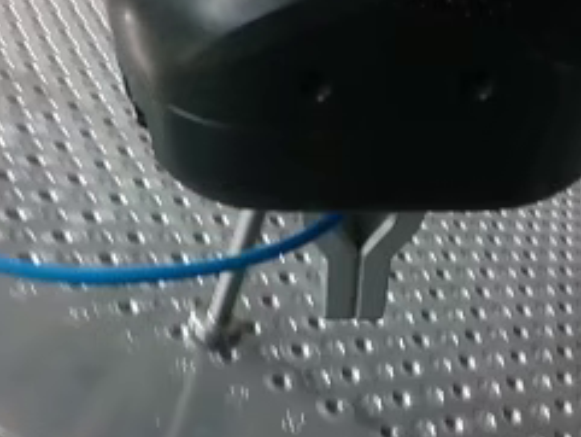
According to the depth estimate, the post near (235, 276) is 0.243 m from the camera.
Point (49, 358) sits 0.222 m from the camera.
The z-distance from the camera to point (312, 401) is 0.242 m.
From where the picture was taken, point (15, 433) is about 0.195 m away.
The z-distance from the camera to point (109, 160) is 0.338 m.
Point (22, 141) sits 0.330 m from the camera.
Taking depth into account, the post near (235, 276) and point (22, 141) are 0.143 m apart.
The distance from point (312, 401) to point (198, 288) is 0.064 m.
